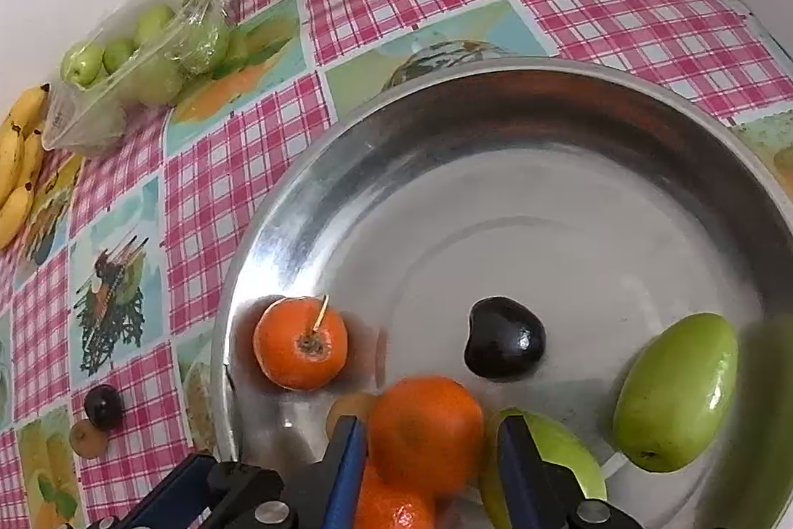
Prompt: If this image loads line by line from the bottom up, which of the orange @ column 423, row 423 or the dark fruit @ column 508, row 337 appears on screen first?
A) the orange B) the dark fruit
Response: A) the orange

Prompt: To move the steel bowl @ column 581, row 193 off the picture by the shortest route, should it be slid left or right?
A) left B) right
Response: B) right

